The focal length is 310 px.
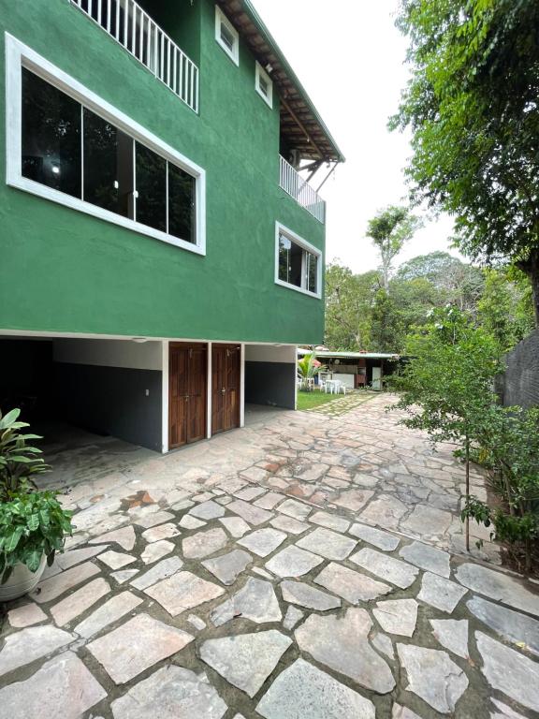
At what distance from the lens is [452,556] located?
11.9 ft

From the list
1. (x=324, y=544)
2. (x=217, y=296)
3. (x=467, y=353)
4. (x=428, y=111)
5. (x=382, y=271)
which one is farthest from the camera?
(x=382, y=271)

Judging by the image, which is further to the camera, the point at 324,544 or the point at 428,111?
the point at 428,111

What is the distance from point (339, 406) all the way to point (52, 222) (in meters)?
11.8

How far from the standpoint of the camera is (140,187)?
4902mm

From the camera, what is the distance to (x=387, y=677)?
219 centimetres

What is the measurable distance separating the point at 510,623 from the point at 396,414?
1004 cm

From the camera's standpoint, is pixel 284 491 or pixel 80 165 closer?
pixel 80 165

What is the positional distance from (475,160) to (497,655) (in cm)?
696

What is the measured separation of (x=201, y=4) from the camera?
5820 millimetres

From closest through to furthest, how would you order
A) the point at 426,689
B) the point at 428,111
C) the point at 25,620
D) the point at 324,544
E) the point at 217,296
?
the point at 426,689 → the point at 25,620 → the point at 324,544 → the point at 217,296 → the point at 428,111

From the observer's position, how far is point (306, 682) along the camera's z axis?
2.13 metres

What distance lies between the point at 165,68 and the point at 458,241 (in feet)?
25.6

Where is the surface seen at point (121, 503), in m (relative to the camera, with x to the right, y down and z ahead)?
(-2.22, 2.15, 4.68)

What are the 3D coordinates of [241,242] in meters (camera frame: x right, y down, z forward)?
(-0.62, -2.60, 6.97)

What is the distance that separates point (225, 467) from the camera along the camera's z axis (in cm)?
627

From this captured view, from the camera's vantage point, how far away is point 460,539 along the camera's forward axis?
396 cm

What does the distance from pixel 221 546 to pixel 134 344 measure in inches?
199

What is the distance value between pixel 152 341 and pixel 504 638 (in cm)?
677

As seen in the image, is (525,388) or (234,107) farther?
(234,107)

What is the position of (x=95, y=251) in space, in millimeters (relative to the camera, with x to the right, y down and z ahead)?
(-2289, -1425, 4125)

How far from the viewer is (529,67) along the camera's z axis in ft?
14.4

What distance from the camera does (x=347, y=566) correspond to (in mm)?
3367
